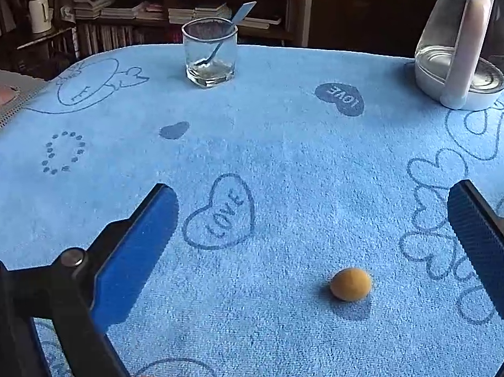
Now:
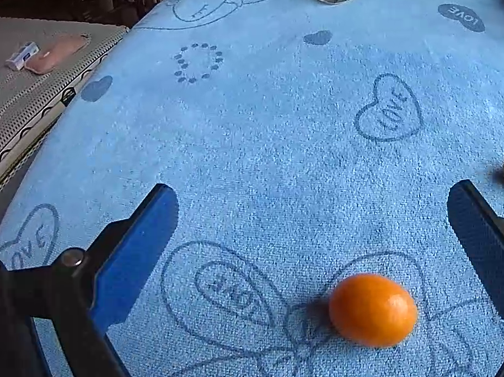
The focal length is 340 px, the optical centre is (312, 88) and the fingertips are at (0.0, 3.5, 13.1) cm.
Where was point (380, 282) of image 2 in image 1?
out of view
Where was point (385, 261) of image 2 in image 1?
[184, 367]
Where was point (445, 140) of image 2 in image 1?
[274, 249]
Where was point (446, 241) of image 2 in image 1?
[250, 357]
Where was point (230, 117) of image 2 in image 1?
[77, 213]
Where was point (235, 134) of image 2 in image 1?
[78, 229]
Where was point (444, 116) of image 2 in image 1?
[279, 222]
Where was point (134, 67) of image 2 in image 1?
[13, 152]
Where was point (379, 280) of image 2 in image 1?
out of view
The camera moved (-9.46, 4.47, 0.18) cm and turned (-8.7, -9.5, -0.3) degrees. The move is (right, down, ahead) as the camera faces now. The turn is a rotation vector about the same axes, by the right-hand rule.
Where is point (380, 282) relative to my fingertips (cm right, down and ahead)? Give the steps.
In image 1: out of view, so can't triangulate
Depth ≈ 14.1 cm
Right of the camera ≈ 3.2 cm
Down from the camera ≈ 9.3 cm
From the fingertips = (right, down, depth) − fingertips = (3.2, 9.3, 14.1) − (0.0, 3.5, 13.1) = (3.2, 5.8, 1.0) cm
Between the fingers? no
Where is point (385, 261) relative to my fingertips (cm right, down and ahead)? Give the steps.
In image 1: (184, 367)
Lens distortion: too large to triangulate
Depth ≈ 17.5 cm
Right of the camera ≈ 4.2 cm
Down from the camera ≈ 10.0 cm
From the fingertips = (right, down, depth) − fingertips = (4.2, 10.0, 17.5) − (0.0, 3.5, 13.1) = (4.2, 6.5, 4.4) cm
Between the fingers? no
